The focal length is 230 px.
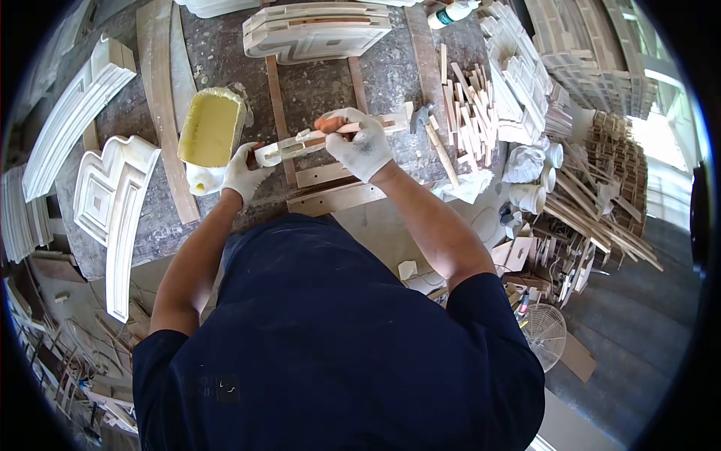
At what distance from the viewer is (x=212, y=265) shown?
1.154 feet

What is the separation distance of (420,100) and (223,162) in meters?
0.628

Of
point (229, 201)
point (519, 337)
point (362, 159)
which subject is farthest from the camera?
point (229, 201)

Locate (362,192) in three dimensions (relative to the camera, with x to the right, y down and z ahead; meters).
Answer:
(0.023, -0.078, 0.657)

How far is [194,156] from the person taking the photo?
0.461m

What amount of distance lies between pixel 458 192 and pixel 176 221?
55.90 inches

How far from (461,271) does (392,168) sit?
0.196 metres

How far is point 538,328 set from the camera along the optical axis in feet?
4.348

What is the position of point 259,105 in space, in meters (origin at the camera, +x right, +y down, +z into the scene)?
(-0.246, -0.299, 0.516)

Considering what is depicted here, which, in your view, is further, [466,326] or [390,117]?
[390,117]

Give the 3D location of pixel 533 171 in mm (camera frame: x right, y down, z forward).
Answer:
(1796, -493, 1771)

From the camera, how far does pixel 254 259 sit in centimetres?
31.2

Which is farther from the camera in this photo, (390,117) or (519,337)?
(390,117)

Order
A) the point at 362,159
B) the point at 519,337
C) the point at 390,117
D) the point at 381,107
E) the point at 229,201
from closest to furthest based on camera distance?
the point at 519,337, the point at 362,159, the point at 229,201, the point at 390,117, the point at 381,107

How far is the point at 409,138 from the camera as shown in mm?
702

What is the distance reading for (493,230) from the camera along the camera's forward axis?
7.239 feet

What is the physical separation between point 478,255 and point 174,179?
71.2cm

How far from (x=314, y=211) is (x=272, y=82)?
14.63 inches

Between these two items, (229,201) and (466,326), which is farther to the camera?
(229,201)

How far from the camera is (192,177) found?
0.438 m

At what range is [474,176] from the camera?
1.265 meters

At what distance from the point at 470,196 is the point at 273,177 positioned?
115.8 cm

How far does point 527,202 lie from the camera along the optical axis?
1.878 metres
